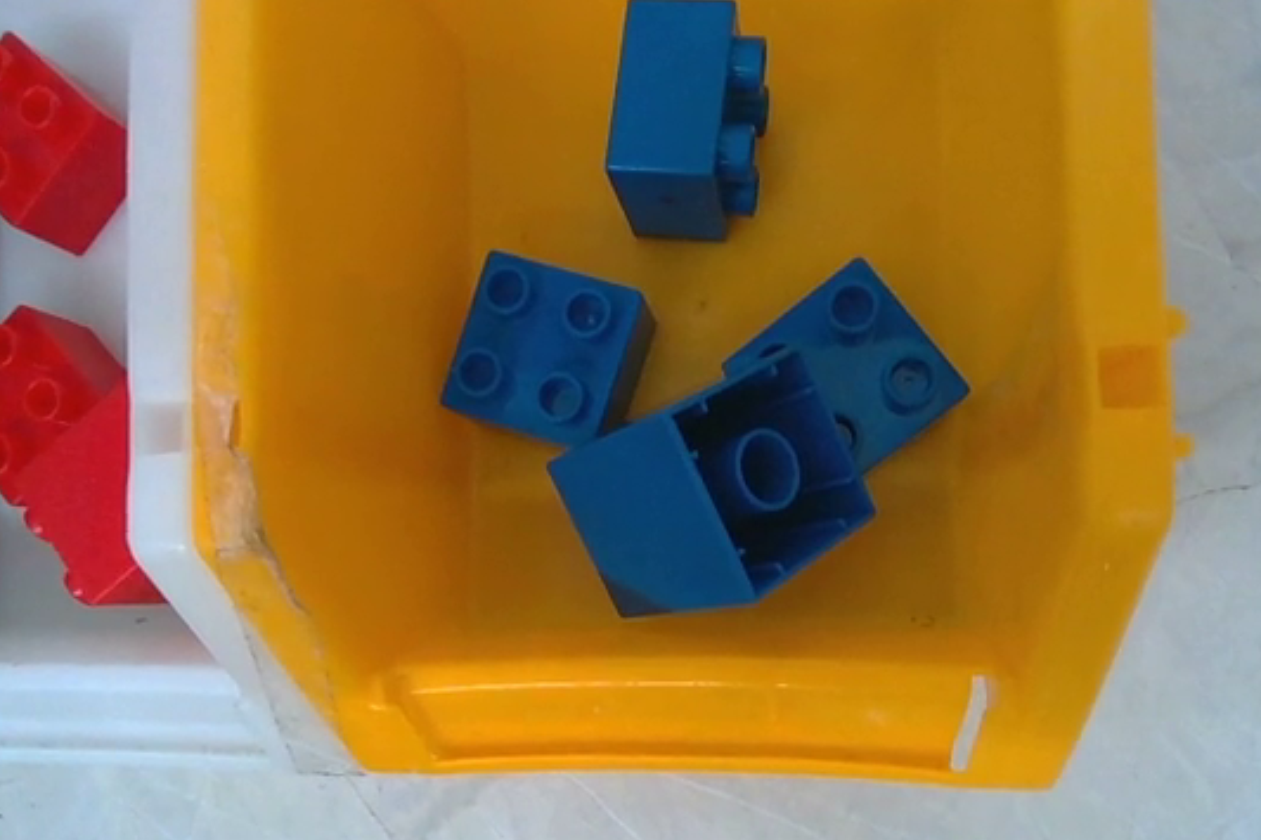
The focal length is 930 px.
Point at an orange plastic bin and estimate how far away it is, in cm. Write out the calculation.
Position in the image: (294, 457)
Opposite edges: (133, 386), (1172, 386)
Apparent size = 1172 - 133 = 1039 px
Real size ≈ 13.0 cm
Distance from the camera = focal length * real size / apparent size = 930 * 13.0 / 1039 = 11.6 cm
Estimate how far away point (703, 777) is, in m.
0.188
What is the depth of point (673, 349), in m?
0.189
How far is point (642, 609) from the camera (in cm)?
15.6
